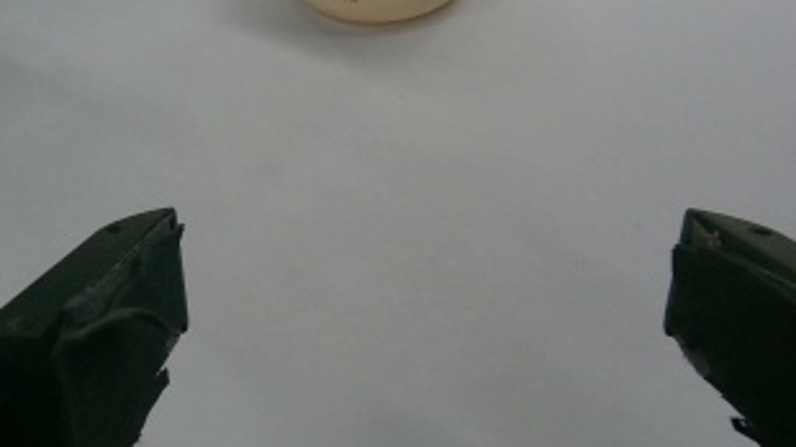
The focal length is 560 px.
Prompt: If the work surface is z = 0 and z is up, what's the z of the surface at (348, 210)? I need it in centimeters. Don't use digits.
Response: Zero centimetres

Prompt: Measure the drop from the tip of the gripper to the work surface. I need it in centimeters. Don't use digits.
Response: Eight centimetres

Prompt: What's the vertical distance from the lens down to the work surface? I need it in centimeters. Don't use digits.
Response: Seventeen centimetres

